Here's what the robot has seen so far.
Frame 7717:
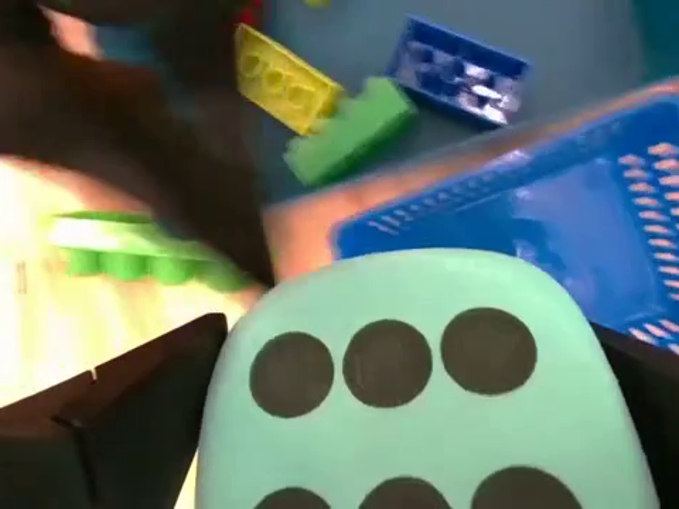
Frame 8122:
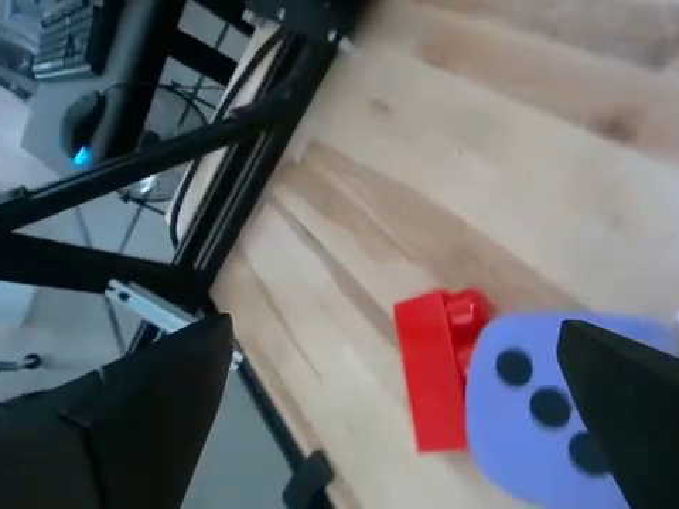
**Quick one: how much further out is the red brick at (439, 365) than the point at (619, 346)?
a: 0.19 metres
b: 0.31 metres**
a

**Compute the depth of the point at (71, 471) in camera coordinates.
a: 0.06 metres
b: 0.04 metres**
a

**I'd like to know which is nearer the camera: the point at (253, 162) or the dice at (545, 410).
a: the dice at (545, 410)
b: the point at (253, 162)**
a

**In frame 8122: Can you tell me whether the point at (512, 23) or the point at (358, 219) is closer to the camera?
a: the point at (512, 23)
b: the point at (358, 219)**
a

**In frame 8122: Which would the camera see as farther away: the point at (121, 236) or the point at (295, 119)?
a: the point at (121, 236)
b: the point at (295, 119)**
a

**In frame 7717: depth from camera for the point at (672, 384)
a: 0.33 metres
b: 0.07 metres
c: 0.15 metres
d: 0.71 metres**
b

